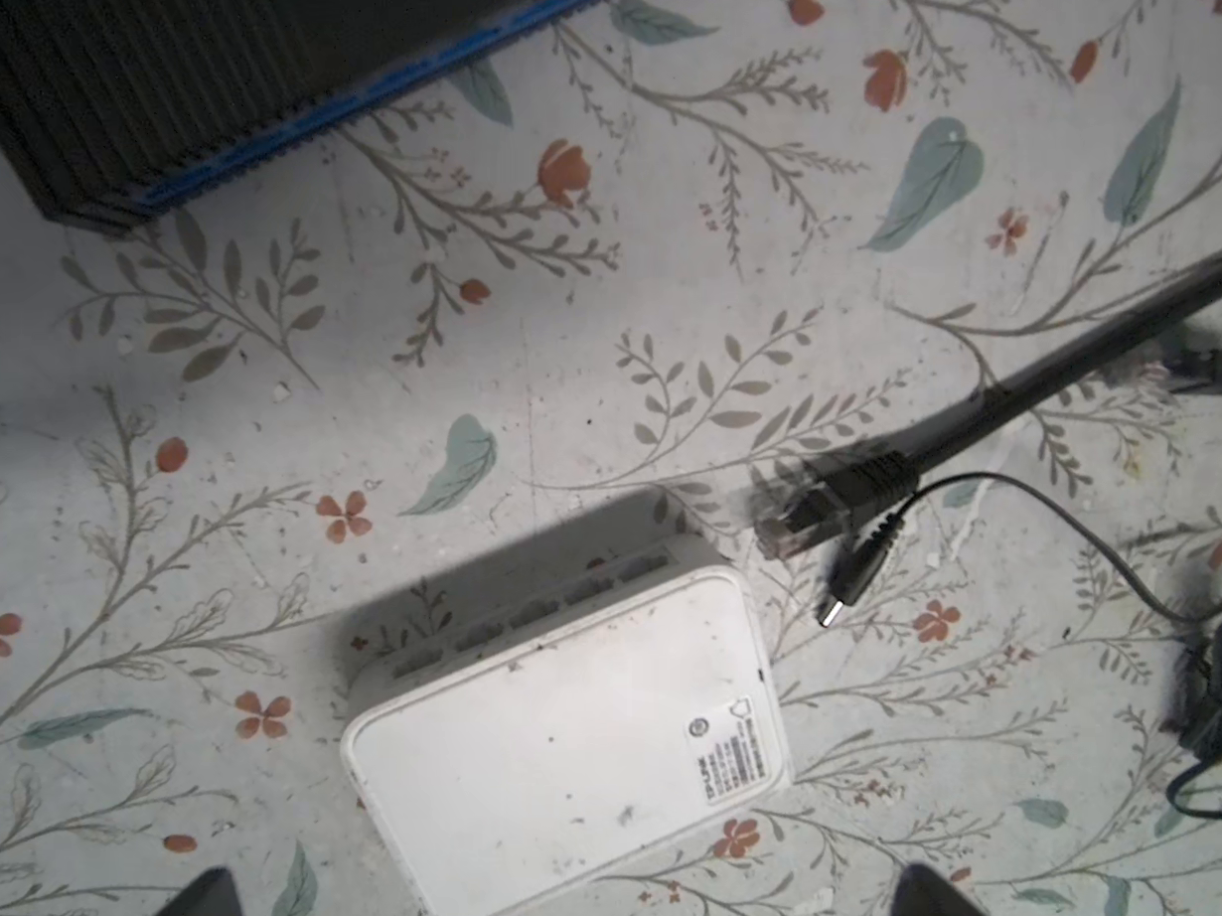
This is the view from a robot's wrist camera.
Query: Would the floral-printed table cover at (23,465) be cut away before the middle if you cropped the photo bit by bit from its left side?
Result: yes
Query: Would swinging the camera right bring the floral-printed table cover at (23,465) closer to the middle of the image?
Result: no
